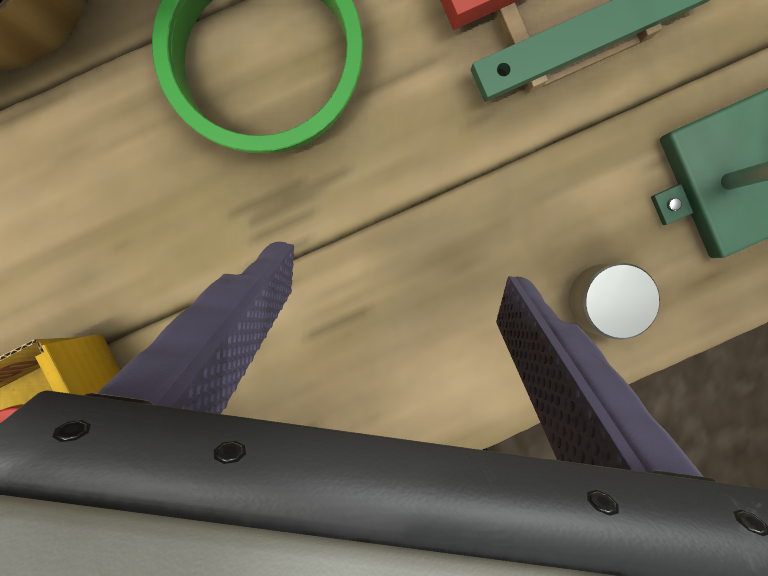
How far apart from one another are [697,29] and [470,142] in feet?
0.623

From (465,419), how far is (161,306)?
0.811 ft

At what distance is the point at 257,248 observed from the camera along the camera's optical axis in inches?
13.52

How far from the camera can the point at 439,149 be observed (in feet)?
1.122

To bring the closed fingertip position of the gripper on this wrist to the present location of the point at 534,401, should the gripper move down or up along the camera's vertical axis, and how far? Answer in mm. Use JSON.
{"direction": "down", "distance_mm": 40}

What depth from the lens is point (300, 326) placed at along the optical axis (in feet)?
1.133

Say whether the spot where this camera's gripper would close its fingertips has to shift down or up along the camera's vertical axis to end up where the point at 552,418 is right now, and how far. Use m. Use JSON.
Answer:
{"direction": "down", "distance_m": 0.041}

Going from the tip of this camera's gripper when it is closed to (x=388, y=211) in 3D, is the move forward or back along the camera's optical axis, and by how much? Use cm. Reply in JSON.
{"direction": "forward", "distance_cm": 13.7}

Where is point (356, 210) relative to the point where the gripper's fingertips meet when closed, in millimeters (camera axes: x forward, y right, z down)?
(135, -27, -57)

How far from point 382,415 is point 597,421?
0.820 feet

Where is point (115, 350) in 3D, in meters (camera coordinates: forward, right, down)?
(0.345, -0.205, 0.048)

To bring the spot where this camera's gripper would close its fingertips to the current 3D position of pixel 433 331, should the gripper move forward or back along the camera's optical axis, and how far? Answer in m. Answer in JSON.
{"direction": "forward", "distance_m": 0.137}

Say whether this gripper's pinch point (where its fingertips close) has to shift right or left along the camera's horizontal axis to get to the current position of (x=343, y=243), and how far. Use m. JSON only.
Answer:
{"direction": "left", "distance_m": 0.037}

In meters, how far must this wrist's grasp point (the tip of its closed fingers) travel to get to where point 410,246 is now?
0.140

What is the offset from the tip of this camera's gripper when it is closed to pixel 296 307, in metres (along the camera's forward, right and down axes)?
(0.137, -0.073, 0.017)

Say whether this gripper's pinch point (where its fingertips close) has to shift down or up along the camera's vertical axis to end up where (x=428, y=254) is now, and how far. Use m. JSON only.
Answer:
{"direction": "up", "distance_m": 0.024}

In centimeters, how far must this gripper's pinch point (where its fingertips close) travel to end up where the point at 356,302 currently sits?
14.0

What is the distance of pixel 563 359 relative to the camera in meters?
0.137

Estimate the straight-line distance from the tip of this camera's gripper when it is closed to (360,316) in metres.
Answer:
0.141

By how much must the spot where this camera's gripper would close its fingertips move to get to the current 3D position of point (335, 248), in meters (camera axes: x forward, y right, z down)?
(0.136, -0.043, -0.028)
